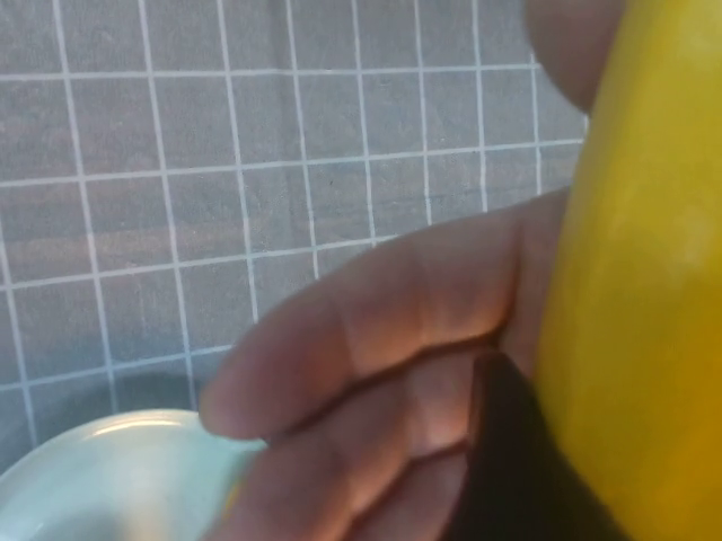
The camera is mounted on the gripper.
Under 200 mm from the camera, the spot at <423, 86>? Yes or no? no
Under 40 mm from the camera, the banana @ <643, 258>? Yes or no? no
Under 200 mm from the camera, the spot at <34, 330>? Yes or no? no
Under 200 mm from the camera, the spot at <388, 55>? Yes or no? no
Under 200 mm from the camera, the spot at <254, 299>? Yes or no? no
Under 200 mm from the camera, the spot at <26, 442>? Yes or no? no
